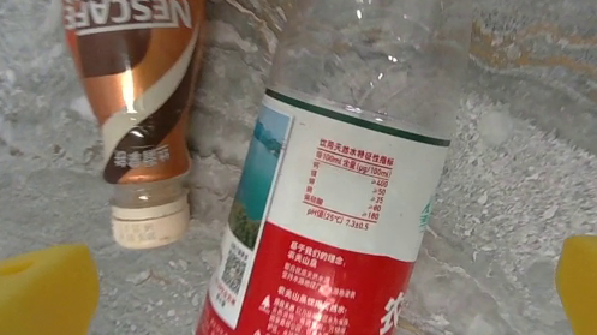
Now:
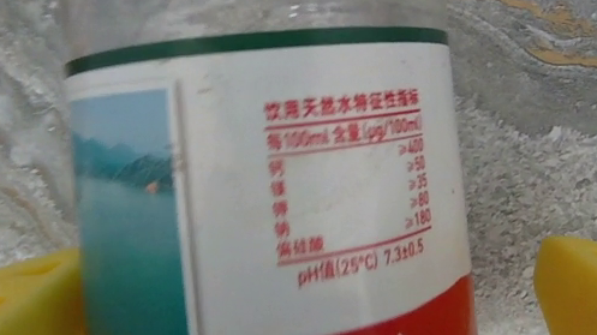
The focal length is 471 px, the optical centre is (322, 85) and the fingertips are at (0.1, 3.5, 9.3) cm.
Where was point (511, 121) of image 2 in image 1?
[581, 146]
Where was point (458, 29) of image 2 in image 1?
[538, 87]
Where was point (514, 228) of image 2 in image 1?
[591, 219]
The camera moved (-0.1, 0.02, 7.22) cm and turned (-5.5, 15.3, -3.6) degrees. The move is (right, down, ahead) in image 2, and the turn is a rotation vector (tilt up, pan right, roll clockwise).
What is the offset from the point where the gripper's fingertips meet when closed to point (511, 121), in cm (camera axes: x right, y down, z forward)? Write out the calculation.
Same point in image 1: (581, 146)
Lens distortion: small
With the camera's turn undone = (581, 146) rotated by (5.5, -15.3, 3.6) degrees = (431, 107)
Disparity in x = 431 - 511 = -80 px
Pixels from centre = 431 - 322 = 109 px
Depth = (focal length × move right - pixels from centre × move ahead) / disparity = (471 × (-0.1) - 109 × 7.22) / (-80) = (-47.1 - 786.98) / (-80) = -834.08 / (-80) = 10.4 cm
Right of the camera = (x - centre x) × depth / focal length = (511 - 322) × 10.4 / 471 = 4.2 cm
Down from the camera = (y - centre y) × depth / focal length = (121 - 85) × 10.4 / 471 = 0.8 cm
Offset = (right, down, depth) - fingertips = (4.2, 0.8, 10.4) - (0.1, 3.5, 9.3) = (4.1, -2.7, 1.1) cm
Would closing now pinch that exact spot? no
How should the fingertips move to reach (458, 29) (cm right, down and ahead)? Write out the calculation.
Same point in image 1: (538, 87)
Lens distortion: small
With the camera's turn undone = (538, 87) rotated by (5.5, -15.3, 3.6) degrees = (401, 52)
Disparity in x = 401 - 458 = -57 px
Pixels from centre = 401 - 322 = 79 px
Depth = (focal length × move right - pixels from centre × move ahead) / disparity = (471 × (-0.1) - 79 × 7.22) / (-57) = (-47.1 - 570.38) / (-57) = -617.48 / (-57) = 10.8 cm
Right of the camera = (x - centre x) × depth / focal length = (458 - 322) × 10.8 / 471 = 3.1 cm
Down from the camera = (y - centre y) × depth / focal length = (29 - 85) × 10.8 / 471 = -1.3 cm
Offset = (right, down, depth) - fingertips = (3.1, -1.3, 10.8) - (0.1, 3.5, 9.3) = (3.0, -4.8, 1.5) cm
Would closing now pinch that exact spot? no
